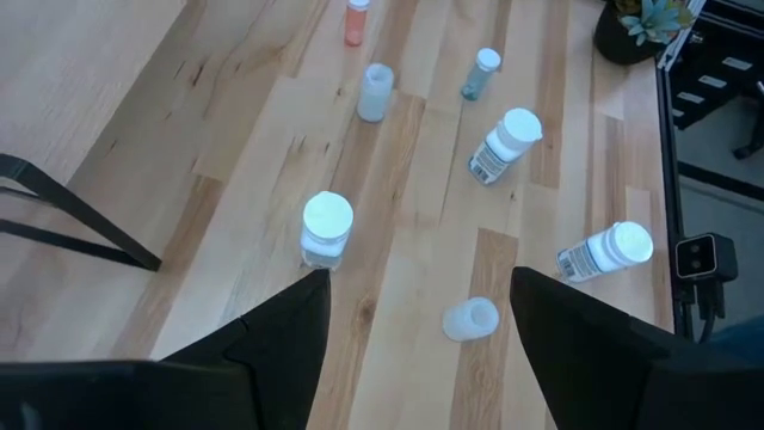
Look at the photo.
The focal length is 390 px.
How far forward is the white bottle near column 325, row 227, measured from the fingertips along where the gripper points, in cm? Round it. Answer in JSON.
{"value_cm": 18}
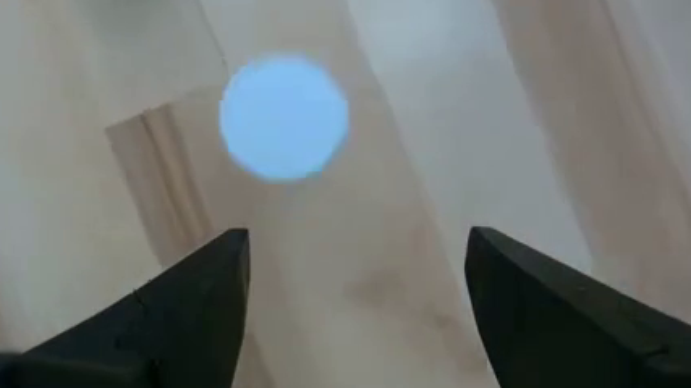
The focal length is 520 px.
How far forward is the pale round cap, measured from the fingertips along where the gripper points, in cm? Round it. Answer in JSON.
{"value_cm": 1}
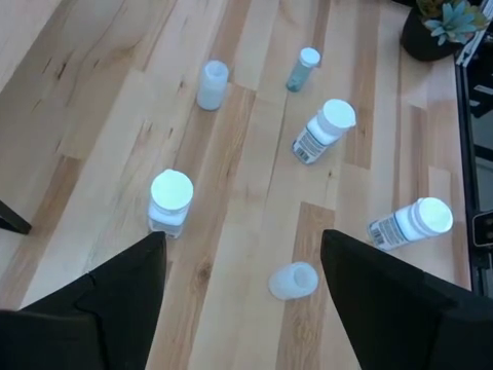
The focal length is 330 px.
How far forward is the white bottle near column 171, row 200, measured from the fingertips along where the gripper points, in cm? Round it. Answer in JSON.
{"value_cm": 18}
